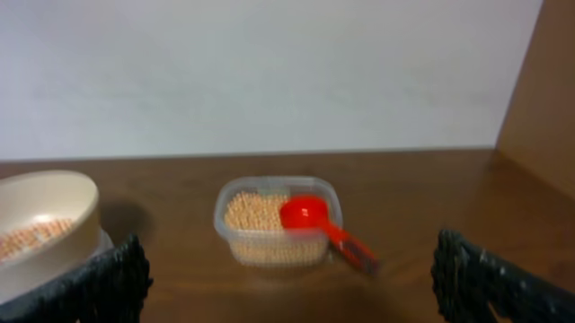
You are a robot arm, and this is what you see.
side offset from the jaws to the bowl at (45, 196) (cm; use signs: + is right): -31.6
the scoop at (304, 211) L/R of the jaws: right
the bowl at (45, 196) camera distance (cm): 37.9
the scoop at (304, 211) approach depth from fingertips (cm): 24.4
